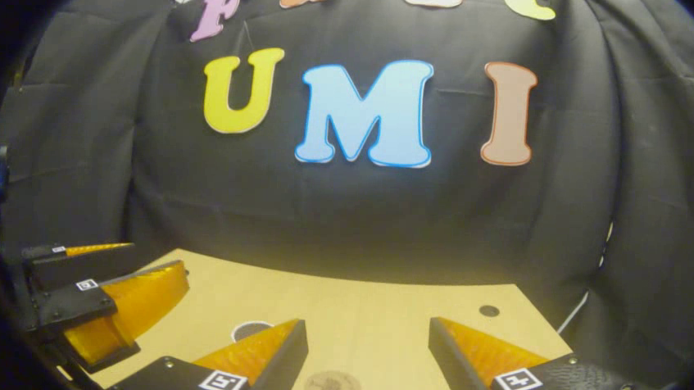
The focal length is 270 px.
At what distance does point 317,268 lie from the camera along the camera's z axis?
0.734 metres

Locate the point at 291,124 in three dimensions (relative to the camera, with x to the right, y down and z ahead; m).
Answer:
(-0.158, -0.224, 0.703)

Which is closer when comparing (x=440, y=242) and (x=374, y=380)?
(x=374, y=380)

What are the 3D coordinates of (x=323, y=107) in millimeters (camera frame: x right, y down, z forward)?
(-67, -265, 671)

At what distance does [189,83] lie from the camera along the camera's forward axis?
0.754m

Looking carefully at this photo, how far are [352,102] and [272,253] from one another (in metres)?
0.539

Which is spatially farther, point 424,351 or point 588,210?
point 588,210

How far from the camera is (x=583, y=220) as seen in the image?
516mm

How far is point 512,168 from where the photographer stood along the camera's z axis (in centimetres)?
57.0

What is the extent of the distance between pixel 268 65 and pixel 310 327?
31.42 inches

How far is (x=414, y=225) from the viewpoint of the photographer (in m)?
0.651

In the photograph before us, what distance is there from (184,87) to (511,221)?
1.176 m

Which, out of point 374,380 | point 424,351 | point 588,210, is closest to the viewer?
point 374,380

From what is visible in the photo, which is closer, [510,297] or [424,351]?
[424,351]

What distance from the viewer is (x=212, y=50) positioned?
0.720 metres

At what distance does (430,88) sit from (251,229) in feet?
2.203

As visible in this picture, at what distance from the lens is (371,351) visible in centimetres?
39.9

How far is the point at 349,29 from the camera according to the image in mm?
626

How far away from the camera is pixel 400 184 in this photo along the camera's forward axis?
64.1 cm

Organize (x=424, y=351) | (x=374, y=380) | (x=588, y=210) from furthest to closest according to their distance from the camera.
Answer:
1. (x=588, y=210)
2. (x=424, y=351)
3. (x=374, y=380)

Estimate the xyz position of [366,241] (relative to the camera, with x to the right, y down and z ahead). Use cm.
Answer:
(5.1, 13.9, 68.7)

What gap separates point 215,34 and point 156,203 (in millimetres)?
762

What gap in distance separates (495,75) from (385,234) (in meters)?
0.564
